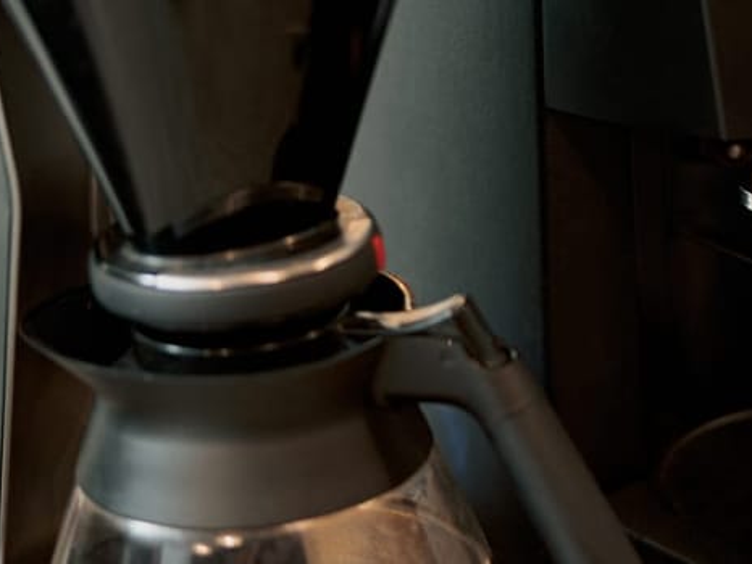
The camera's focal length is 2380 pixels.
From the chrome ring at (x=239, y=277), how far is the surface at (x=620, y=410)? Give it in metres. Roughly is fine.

0.30 metres

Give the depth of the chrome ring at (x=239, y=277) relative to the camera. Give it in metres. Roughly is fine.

0.71 metres

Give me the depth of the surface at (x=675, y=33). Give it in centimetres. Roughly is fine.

84 centimetres

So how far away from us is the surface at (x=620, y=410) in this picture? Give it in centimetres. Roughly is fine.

99 centimetres

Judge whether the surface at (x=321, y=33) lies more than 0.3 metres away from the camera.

yes

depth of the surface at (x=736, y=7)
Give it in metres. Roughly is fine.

0.83 metres

